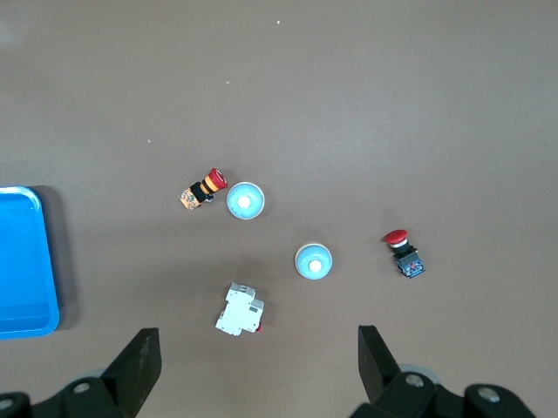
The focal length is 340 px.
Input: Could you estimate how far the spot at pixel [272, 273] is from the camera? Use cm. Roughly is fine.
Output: 60 centimeters
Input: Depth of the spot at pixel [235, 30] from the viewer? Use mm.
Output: 550 millimeters
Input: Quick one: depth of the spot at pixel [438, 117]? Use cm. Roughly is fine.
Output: 56 centimeters
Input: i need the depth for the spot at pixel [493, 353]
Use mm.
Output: 604 millimeters
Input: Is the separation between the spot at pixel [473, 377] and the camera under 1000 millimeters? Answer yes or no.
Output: yes
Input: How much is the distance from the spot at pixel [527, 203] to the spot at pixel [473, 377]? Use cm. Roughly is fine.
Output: 33 centimeters
